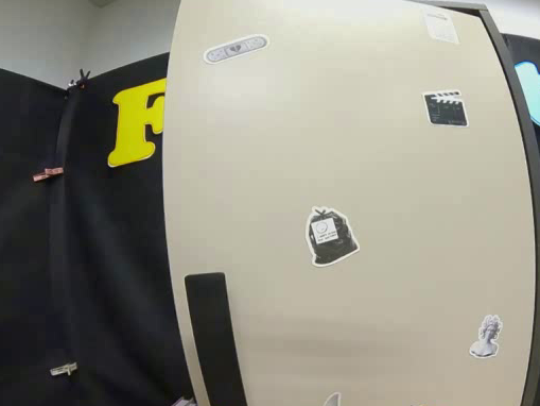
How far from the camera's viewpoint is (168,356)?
0.780 meters

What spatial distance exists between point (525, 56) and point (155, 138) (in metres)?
1.135

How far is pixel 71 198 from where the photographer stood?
3.094 ft

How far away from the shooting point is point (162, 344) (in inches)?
31.03

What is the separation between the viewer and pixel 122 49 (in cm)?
107.6

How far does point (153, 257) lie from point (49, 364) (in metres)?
0.492

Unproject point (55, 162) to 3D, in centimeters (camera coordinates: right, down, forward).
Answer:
(-70.2, -19.0, 98.2)

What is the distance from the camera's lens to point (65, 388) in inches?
29.80

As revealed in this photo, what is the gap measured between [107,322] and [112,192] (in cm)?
40.9

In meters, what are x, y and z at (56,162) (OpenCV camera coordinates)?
(-0.697, -0.189, 0.981)

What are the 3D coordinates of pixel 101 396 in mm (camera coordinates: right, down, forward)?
(-533, 605, 787)

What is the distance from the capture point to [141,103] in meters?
0.965

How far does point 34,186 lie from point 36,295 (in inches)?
14.48

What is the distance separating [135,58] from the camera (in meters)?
1.043

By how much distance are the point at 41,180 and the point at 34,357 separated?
0.592m

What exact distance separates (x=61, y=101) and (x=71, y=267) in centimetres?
67.4

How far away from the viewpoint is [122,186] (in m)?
0.922

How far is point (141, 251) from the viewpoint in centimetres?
86.3
